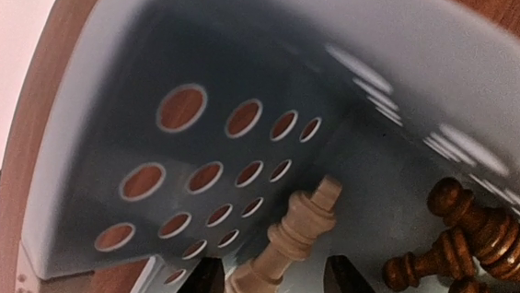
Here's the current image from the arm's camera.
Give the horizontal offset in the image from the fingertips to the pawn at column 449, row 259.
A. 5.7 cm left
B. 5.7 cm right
B
